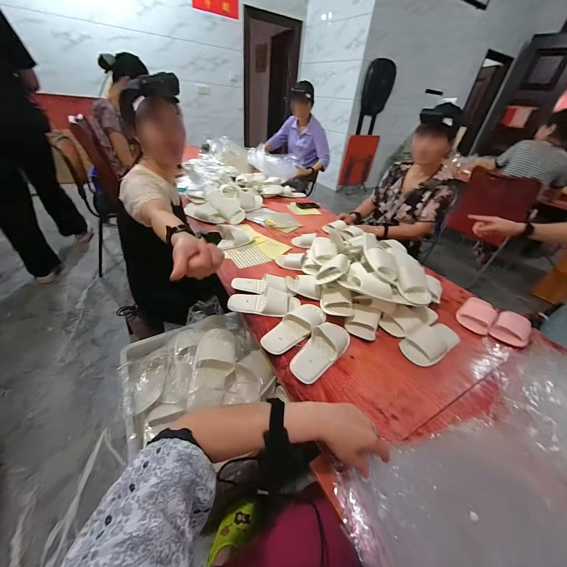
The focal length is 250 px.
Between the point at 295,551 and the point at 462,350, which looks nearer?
the point at 295,551

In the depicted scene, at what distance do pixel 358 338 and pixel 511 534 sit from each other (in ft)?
1.507

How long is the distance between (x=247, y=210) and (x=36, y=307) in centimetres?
134.1

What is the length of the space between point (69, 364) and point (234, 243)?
0.968 m

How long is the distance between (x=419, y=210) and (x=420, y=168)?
0.248 metres

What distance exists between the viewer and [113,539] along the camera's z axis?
0.204 metres

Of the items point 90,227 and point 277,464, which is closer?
point 277,464

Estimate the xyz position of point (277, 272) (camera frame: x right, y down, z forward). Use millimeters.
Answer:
(-26, -44, 1030)

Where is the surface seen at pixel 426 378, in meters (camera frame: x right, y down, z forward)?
(0.396, 0.263, 0.687)

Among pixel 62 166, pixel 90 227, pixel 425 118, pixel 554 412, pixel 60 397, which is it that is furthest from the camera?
pixel 90 227

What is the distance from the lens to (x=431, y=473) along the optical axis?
0.472m

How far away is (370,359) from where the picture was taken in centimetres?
70.8

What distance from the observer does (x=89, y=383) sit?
3.629 ft

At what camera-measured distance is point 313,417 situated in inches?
15.08

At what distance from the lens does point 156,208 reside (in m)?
0.590

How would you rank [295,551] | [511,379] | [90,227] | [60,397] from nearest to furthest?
[295,551]
[511,379]
[60,397]
[90,227]

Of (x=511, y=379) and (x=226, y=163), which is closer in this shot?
(x=511, y=379)

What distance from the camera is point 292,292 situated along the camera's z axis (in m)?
0.896

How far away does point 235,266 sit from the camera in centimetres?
103.6

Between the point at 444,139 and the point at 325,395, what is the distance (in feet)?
4.541

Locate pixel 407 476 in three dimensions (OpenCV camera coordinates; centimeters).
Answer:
(23.2, 36.2, 46.6)

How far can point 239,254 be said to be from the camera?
111.2 centimetres

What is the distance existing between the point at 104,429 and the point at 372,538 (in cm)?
107.7
